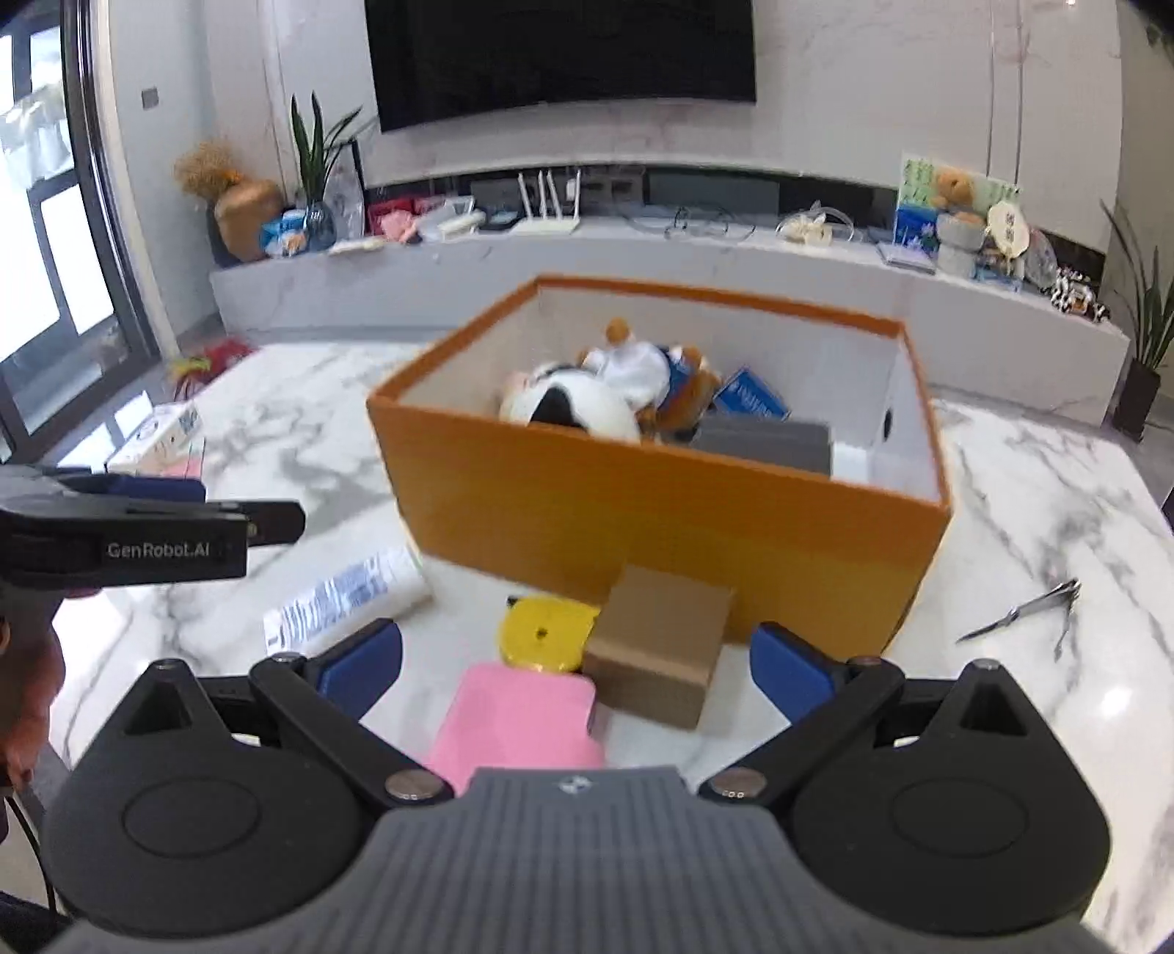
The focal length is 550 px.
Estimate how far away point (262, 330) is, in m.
2.006
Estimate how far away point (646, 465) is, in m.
0.230
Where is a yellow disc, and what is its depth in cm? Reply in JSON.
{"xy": [547, 628], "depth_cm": 27.5}
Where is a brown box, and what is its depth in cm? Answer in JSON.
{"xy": [660, 643], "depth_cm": 23.4}
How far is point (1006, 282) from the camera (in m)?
1.070
